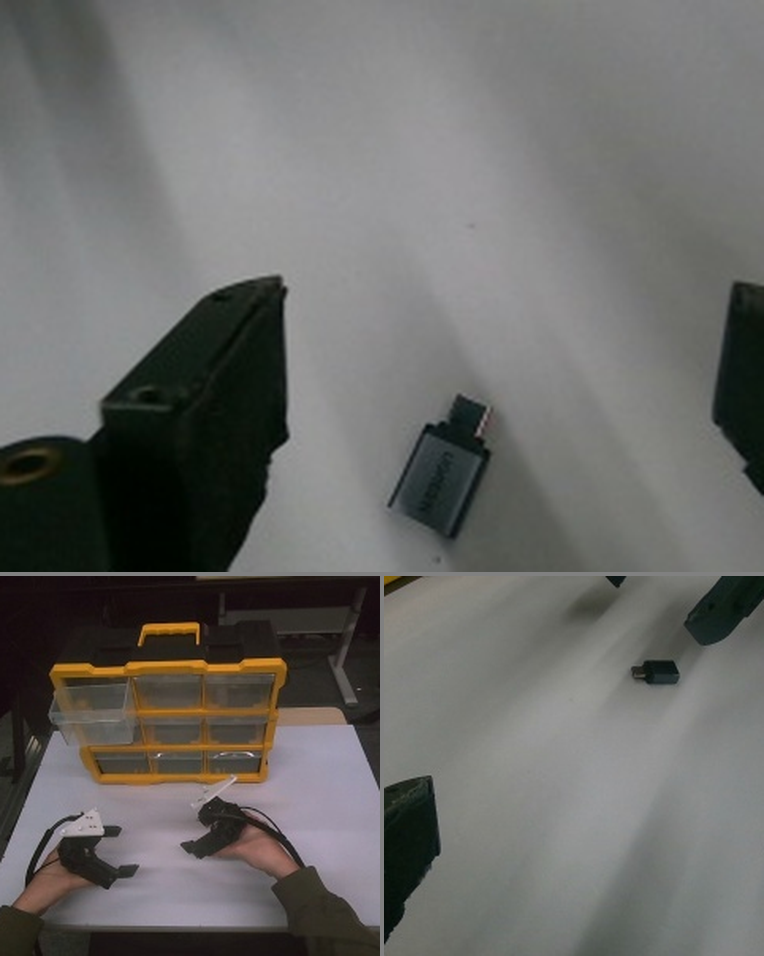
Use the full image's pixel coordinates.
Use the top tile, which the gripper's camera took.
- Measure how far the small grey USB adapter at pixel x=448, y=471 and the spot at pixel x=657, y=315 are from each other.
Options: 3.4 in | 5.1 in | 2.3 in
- 2.3 in
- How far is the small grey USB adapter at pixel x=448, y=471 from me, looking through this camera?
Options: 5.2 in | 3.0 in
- 5.2 in
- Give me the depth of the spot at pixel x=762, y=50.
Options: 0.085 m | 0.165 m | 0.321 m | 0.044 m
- 0.165 m
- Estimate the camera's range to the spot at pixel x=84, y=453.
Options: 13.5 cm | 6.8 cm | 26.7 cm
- 6.8 cm
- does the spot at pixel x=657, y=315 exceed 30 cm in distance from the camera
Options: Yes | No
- No
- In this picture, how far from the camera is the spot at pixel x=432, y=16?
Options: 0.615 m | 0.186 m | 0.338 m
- 0.186 m
